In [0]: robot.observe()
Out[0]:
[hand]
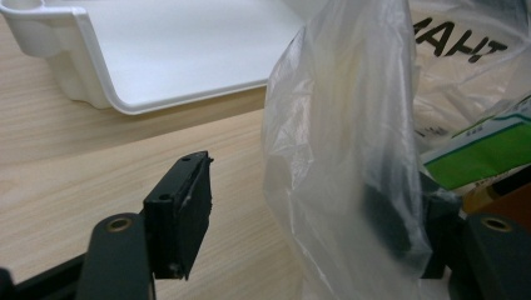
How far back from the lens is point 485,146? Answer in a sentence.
The range from the camera to point 485,146 is 4.8 in.

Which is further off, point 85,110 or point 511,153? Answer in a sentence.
Of point 85,110 and point 511,153, the one farther from the camera is point 85,110.

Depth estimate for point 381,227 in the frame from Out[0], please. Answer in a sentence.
Point 381,227 in the frame from Out[0] is at a depth of 3.0 in.

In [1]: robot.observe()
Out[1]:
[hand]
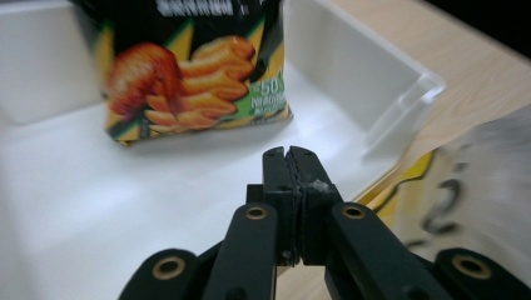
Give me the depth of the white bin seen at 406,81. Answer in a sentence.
The camera is separated from the white bin seen at 406,81 by 8.6 in.

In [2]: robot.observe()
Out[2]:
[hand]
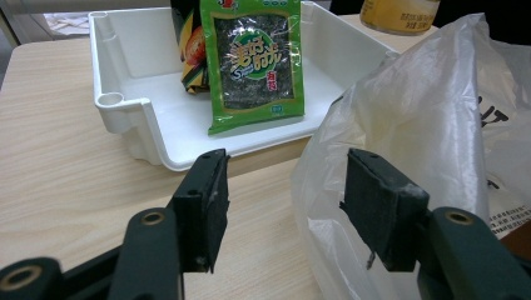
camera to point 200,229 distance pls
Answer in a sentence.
Looking through the camera, point 200,229 is about 2.9 in away.

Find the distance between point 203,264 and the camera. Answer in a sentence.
From the lens, point 203,264 is about 3.0 in away.

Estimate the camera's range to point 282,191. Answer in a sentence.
Relative to the camera, point 282,191 sits at a depth of 9.6 in.

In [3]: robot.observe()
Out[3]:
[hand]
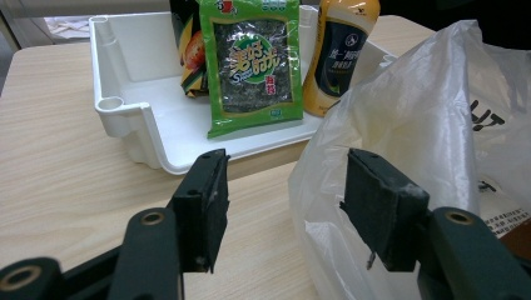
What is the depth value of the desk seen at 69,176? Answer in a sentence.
The desk seen at 69,176 appears at a camera distance of 9.4 in.

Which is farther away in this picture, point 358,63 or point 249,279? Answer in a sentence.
Measured from the camera, the farther of point 358,63 and point 249,279 is point 358,63.

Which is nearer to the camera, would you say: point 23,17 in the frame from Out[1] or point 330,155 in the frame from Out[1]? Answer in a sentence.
The nearer to the camera, of point 23,17 in the frame from Out[1] and point 330,155 in the frame from Out[1], is point 23,17 in the frame from Out[1].

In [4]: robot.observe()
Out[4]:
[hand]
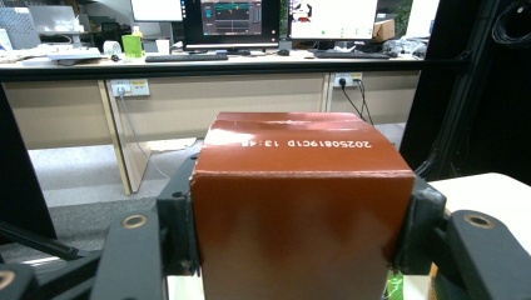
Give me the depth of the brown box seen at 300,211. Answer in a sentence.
The distance from the camera to the brown box seen at 300,211 comes out to 2.8 in.

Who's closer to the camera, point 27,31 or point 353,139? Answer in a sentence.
Of point 27,31 and point 353,139, the lower depth value goes to point 353,139.

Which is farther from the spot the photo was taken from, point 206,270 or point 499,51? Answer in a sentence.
Between point 206,270 and point 499,51, the one lying at greater depth is point 499,51.

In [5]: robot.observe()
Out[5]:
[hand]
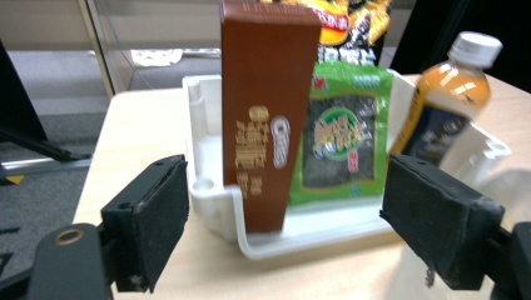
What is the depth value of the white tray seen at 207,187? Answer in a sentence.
The camera is separated from the white tray seen at 207,187 by 7.5 in.

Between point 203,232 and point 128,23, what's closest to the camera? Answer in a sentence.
Looking at point 203,232 and point 128,23, what sits nearer the lens is point 203,232.

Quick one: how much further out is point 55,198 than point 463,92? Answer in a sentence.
How much farther point 55,198 is than point 463,92 from the camera: 31.6 in.

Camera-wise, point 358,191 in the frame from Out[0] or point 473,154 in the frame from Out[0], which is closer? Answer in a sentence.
Comparing point 358,191 in the frame from Out[0] and point 473,154 in the frame from Out[0], the smaller distance from the camera belongs to point 358,191 in the frame from Out[0].

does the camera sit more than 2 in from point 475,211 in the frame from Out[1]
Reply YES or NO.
YES.

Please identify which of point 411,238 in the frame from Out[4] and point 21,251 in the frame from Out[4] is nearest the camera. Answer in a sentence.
Of the two, point 411,238 in the frame from Out[4] and point 21,251 in the frame from Out[4], the one nearest the camera is point 411,238 in the frame from Out[4].

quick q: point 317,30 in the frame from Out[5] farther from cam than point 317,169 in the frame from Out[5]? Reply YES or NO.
NO.

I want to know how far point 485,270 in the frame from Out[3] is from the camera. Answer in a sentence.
From the lens, point 485,270 in the frame from Out[3] is about 2.0 in away.

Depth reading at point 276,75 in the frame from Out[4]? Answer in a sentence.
Point 276,75 in the frame from Out[4] appears at a camera distance of 57.2 in.

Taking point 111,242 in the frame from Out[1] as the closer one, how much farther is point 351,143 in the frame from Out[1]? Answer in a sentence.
Behind point 111,242 in the frame from Out[1], at a greater camera distance, sits point 351,143 in the frame from Out[1], by 3.6 in.

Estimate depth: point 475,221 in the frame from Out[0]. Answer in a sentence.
The camera is separated from point 475,221 in the frame from Out[0] by 2.5 in.

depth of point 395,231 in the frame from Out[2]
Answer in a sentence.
The depth of point 395,231 in the frame from Out[2] is 2.9 in.

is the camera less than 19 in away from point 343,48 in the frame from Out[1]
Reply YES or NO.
YES.

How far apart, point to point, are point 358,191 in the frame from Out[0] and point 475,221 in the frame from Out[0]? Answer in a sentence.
A straight line from point 358,191 in the frame from Out[0] to point 475,221 in the frame from Out[0] would be 1.1 in long.

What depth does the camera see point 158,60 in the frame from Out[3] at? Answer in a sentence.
The distance between the lens and point 158,60 in the frame from Out[3] is 13.8 in.

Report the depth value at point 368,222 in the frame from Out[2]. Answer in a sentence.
The estimated depth of point 368,222 in the frame from Out[2] from the camera is 3.3 in.

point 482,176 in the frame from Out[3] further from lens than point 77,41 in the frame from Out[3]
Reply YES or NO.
NO.

